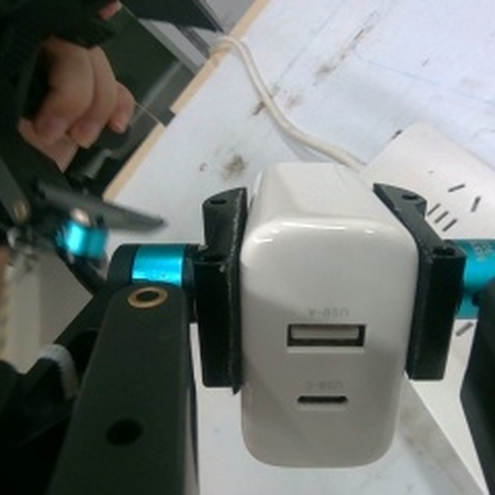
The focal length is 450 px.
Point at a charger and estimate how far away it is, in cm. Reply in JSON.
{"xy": [326, 318], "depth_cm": 8.3}
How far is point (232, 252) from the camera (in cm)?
8.5
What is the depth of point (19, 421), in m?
0.058
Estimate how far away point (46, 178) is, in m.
0.169
